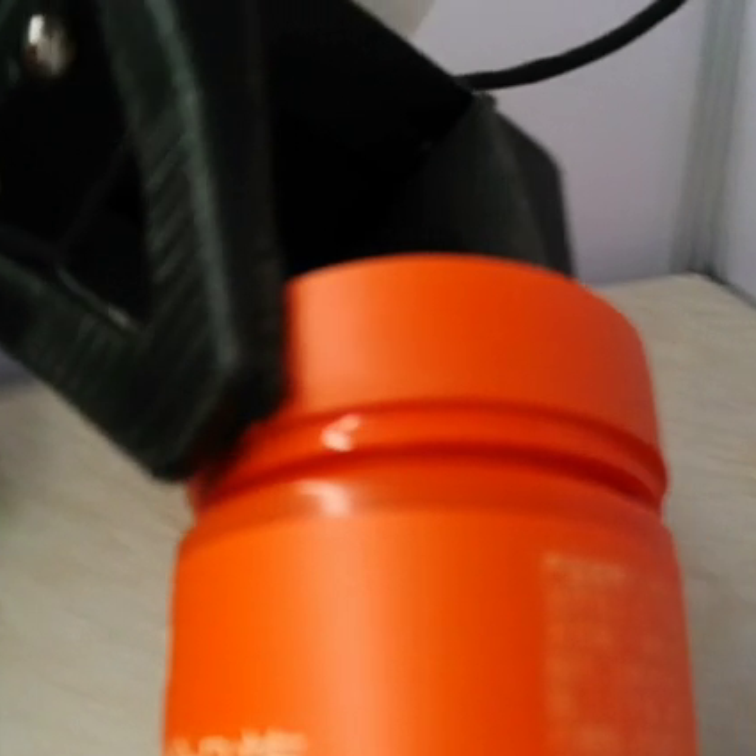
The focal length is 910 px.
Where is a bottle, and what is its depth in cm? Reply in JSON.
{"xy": [431, 659], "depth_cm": 6.5}
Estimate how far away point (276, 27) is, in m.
0.13
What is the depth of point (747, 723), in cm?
43.3
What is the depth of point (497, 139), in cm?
14.5
